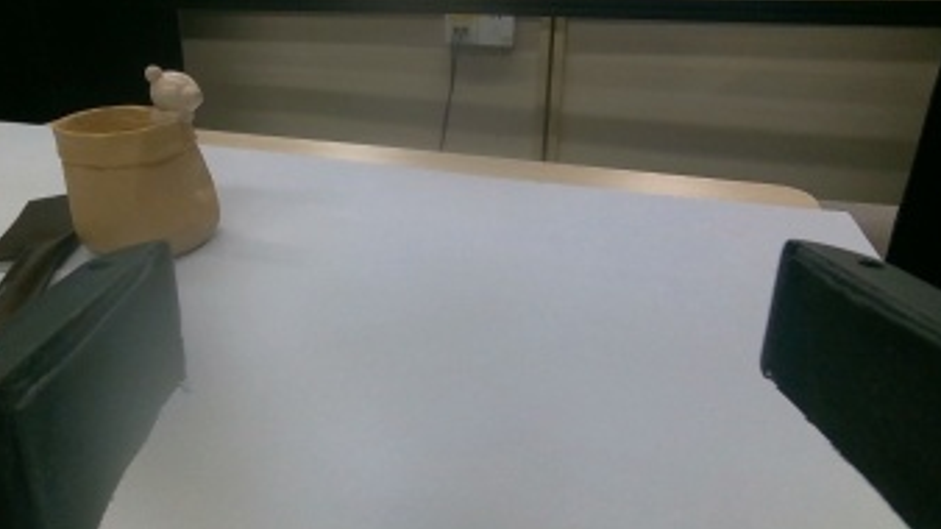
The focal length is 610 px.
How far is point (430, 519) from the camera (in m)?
0.191
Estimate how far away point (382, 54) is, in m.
1.609
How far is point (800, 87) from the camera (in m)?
1.360
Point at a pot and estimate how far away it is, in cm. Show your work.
Pixel: (135, 179)
Edge pixels: (65, 177), (202, 155)
Size in the image = √((202 − 65)² + (177 − 155)²) = 139 px
True size ≈ 7.5 cm
Distance from the camera = focal length × true size / size in the image = 610 × 7.5 / 139 = 32.9 cm
